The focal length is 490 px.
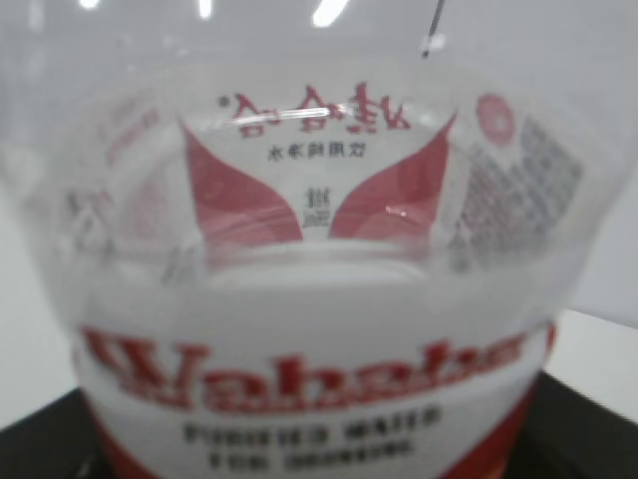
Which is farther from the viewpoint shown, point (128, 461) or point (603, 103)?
point (603, 103)

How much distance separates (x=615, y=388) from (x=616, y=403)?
0.01 m

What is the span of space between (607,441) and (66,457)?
2.63 inches

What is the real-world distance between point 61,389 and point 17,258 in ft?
0.37

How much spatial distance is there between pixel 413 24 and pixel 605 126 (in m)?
0.14

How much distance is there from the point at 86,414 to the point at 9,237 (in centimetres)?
31.5

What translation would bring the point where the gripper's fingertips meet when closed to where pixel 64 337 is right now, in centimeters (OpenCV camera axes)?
(-14.1, 3.9, 15.1)

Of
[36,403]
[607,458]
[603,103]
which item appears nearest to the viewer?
[607,458]

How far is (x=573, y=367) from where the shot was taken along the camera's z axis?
0.33 m

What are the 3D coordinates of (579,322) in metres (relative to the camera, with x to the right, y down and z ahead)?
(0.198, 0.078, 0.379)

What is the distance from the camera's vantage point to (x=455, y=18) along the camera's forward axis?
0.31m

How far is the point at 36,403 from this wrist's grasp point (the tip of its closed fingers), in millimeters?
188

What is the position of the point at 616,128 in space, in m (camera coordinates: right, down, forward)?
(0.195, -0.062, 0.326)

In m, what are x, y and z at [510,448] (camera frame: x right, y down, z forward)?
(0.025, 0.030, 0.066)

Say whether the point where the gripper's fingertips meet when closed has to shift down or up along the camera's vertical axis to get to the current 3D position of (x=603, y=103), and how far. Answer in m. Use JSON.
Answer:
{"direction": "up", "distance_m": 0.102}

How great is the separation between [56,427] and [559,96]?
33.8 centimetres

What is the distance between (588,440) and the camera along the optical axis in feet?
0.20

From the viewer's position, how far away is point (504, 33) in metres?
0.31

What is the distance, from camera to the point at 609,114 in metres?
0.32

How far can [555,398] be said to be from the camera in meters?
0.07

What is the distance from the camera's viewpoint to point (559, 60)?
12.30 inches

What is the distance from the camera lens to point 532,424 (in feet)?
0.22

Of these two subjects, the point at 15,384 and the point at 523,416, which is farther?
the point at 15,384

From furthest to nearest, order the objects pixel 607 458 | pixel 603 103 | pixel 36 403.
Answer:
pixel 603 103
pixel 36 403
pixel 607 458

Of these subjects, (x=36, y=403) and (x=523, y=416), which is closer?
(x=523, y=416)

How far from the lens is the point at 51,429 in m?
0.07

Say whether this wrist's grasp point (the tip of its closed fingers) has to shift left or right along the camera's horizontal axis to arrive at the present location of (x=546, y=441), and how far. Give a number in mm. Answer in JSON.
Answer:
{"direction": "right", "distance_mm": 30}
